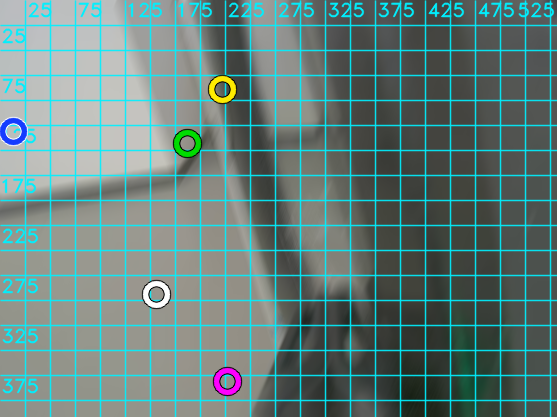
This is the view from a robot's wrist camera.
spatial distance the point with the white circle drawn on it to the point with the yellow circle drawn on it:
0.72 meters
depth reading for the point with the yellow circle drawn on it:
0.46 meters
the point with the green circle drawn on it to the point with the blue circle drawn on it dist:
0.61 meters
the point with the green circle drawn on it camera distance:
1.85 meters
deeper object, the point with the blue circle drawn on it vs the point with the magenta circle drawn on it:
The point with the blue circle drawn on it
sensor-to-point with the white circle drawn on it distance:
1.06 meters
